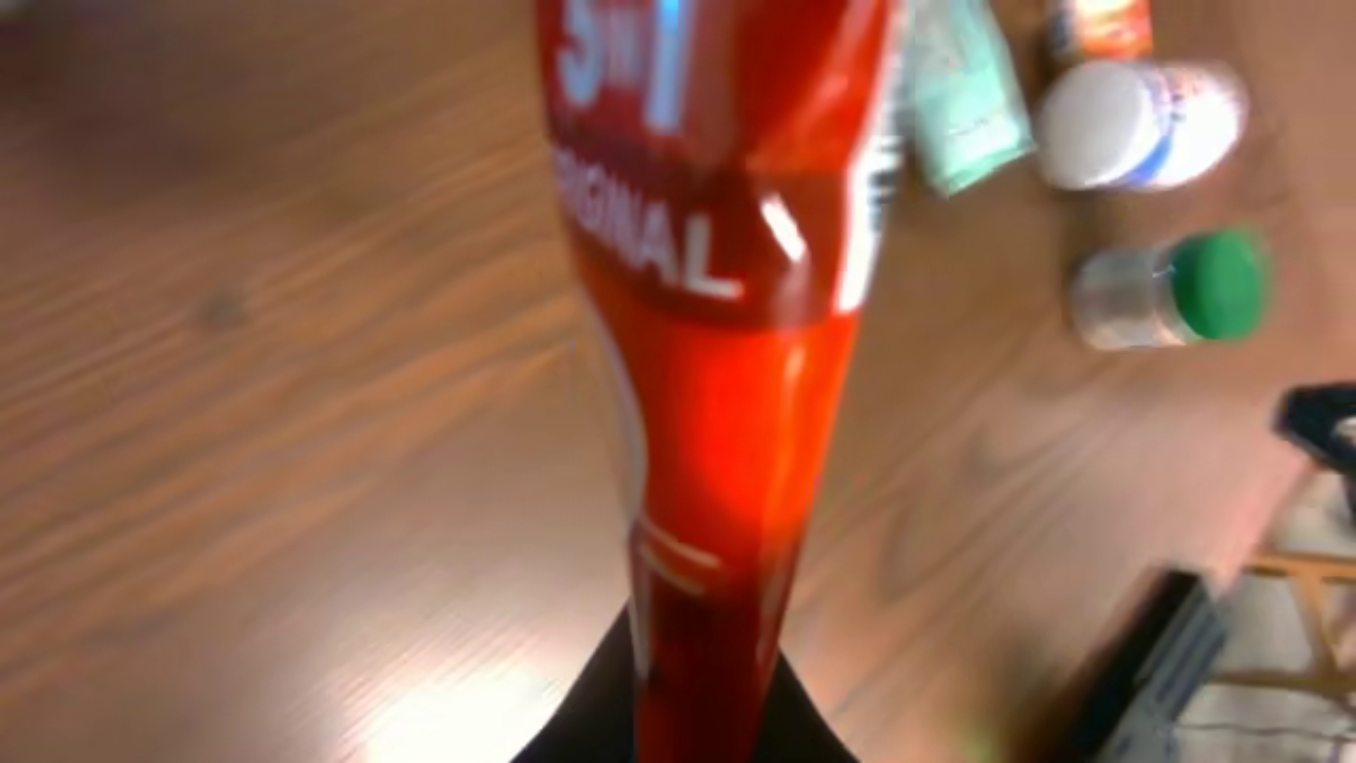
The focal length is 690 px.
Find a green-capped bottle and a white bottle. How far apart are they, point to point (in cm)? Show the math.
Green-capped bottle: pixel (1170, 291), depth ≈ 40.6 cm
White bottle: pixel (1145, 115), depth ≈ 39.8 cm
Difference in the image plane ≈ 10.4 cm
Depth difference = 40.6 − 39.8 = 0.8 cm
Distance = √(difference in the image plane² + depth difference²) = √(10.4² + 0.8²) = 10.4 cm
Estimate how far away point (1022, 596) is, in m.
0.436
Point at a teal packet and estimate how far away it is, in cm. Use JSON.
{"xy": [965, 96], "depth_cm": 39.3}
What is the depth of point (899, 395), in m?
0.398
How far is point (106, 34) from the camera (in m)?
0.243
